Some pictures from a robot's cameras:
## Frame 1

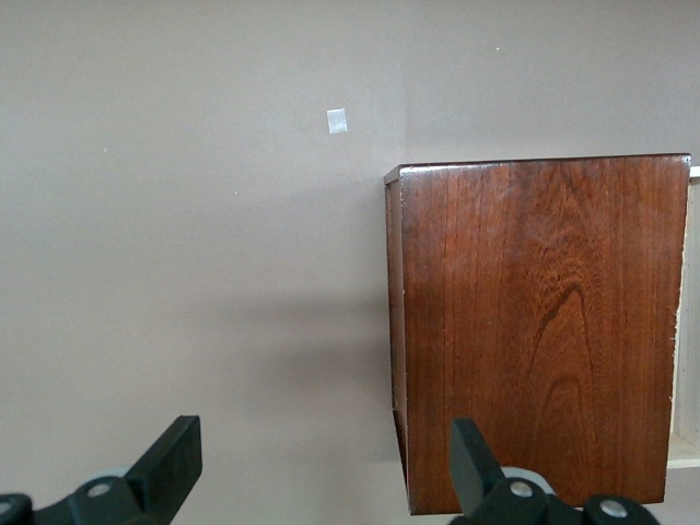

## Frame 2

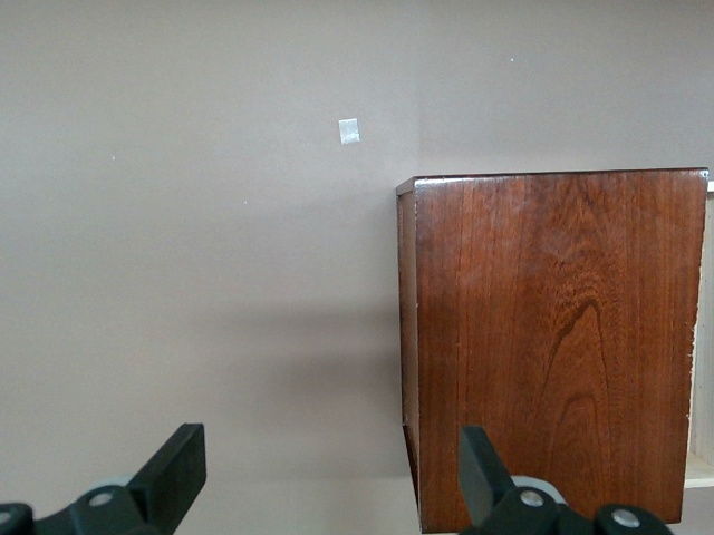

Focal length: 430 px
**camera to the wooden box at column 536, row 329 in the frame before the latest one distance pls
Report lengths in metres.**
Approx. 0.392 metres.

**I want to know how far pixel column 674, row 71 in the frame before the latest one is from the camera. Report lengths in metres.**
Approx. 0.553 metres.

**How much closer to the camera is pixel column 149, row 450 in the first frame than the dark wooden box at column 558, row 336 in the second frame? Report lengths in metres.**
0.265 metres.

